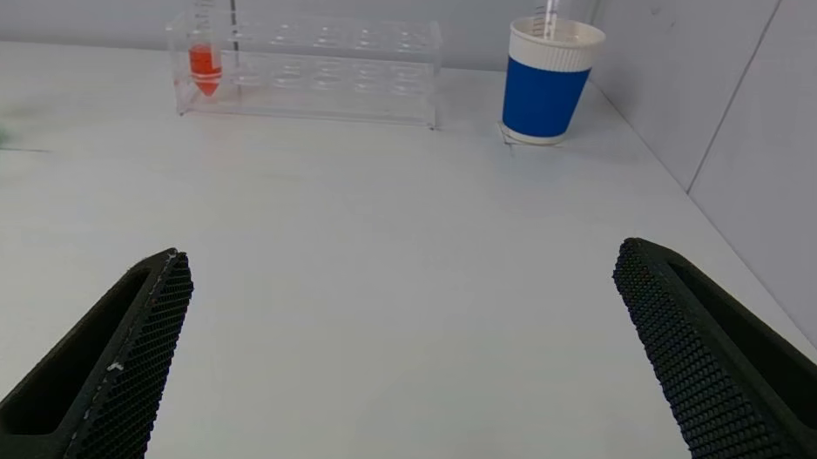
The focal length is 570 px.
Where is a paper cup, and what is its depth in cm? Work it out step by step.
Pixel: (550, 63)
Opposite edges: (507, 77), (582, 85)
Apparent size = sqrt((582 - 507)^2 + (85 - 77)^2) = 75 px
Real size: about 6.1 cm
Depth = focal length * real size / apparent size = 570 * 6.1 / 75 = 46.4 cm
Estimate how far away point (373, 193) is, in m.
0.421
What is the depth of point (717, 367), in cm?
8.8
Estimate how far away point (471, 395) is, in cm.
27.5
